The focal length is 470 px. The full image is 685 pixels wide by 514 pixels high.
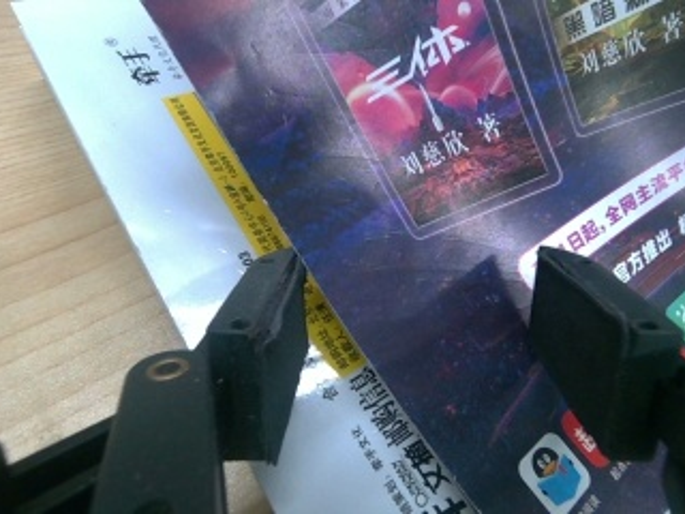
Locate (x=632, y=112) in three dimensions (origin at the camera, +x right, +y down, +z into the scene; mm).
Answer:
(80, -40, 122)

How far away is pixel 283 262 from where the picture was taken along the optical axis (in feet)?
0.295

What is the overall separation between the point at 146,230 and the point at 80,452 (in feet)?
0.200

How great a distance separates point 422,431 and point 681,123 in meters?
0.113

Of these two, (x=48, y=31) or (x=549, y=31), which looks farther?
(x=48, y=31)

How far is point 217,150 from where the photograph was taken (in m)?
0.131

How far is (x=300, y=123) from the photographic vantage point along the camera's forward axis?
94mm

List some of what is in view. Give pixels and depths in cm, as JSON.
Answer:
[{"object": "purple cover", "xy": [472, 138], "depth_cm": 9.5}]

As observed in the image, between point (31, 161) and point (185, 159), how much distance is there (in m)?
0.055

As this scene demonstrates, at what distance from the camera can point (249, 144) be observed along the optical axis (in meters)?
0.102

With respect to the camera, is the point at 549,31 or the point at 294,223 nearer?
the point at 294,223

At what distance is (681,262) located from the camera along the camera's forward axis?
0.126 m

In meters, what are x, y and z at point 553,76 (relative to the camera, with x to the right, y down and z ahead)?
(0.053, -0.046, 0.114)

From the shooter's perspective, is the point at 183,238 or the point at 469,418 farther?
the point at 183,238

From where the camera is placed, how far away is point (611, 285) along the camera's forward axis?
0.076 meters

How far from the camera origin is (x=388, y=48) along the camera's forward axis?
105 mm

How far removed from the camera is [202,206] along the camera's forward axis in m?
0.120

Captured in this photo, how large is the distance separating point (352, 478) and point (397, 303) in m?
0.039
